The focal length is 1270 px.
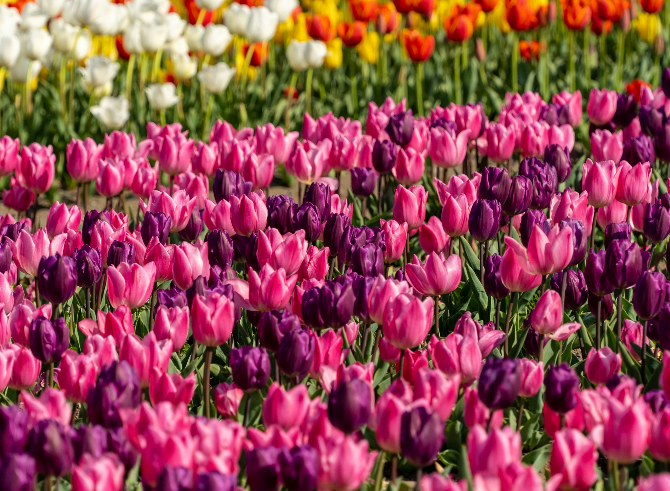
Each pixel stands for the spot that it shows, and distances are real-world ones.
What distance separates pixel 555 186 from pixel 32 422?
8.72 ft

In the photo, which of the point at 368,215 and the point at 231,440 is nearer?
the point at 231,440

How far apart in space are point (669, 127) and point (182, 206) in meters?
2.06

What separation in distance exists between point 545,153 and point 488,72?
3.52 metres

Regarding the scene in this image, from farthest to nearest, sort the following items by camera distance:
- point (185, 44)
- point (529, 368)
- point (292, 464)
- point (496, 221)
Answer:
point (185, 44)
point (496, 221)
point (529, 368)
point (292, 464)

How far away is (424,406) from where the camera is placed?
288 centimetres

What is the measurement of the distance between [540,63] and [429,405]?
558 centimetres

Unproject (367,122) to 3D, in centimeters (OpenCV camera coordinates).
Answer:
(16, -60, 623)

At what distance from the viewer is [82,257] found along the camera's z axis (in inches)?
163

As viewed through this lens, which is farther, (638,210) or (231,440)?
(638,210)

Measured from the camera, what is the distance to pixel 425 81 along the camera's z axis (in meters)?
8.52

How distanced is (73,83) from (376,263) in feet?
14.9

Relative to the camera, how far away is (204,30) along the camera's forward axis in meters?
7.89

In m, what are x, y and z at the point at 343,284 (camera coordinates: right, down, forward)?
(0.03, 0.12, 3.76)

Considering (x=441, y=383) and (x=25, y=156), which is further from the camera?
(x=25, y=156)

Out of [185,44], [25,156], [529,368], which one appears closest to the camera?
[529,368]

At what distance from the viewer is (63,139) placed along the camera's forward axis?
7.84 meters

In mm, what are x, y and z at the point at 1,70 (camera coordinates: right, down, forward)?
(-2123, -1114, 8205)

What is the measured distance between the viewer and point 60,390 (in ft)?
11.0

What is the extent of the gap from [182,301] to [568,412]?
1294 millimetres

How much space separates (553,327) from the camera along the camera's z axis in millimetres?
3819

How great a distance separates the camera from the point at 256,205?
4598 mm

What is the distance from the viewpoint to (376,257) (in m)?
4.07
